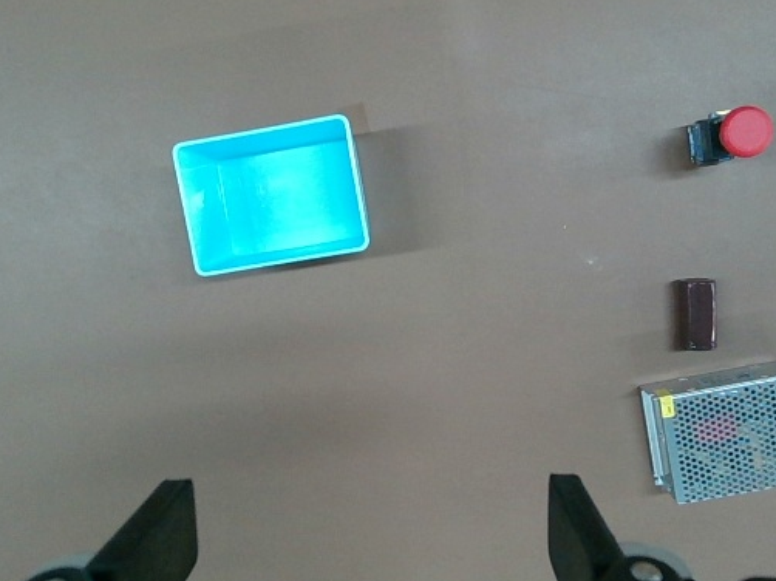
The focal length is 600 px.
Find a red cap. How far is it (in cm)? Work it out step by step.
Location: (745, 127)
Edge pixels: (721, 131), (772, 131)
Size in the image = 772 − 721 = 51 px
Physical size ≈ 3.9 cm
Depth = focal length × physical size ÷ size in the image = 600 × 3.9 ÷ 51 = 45.9 cm
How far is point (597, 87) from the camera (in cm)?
52.9
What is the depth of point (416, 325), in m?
0.556
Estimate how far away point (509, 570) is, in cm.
57.4
